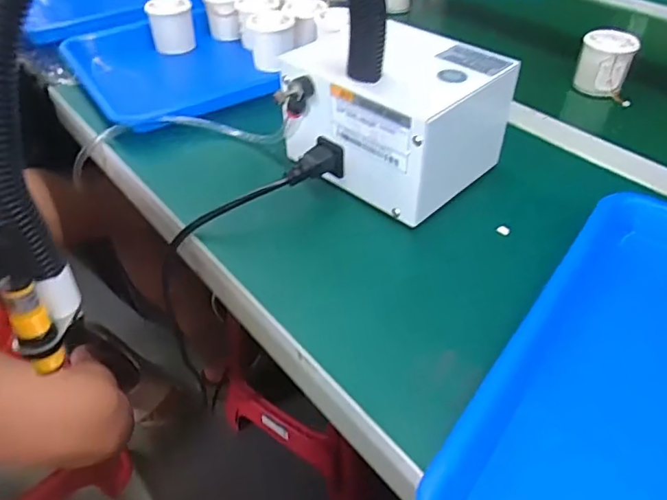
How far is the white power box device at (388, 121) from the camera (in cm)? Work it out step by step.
Edges: (280, 75), (518, 75)
True span ≈ 21.2 cm
Span in the image = 518 − 280 = 238 px
Focal length ≈ 530 px
Distance from the camera = focal length × true span ÷ span in the image = 530 × 21.2 ÷ 238 = 47.2 cm
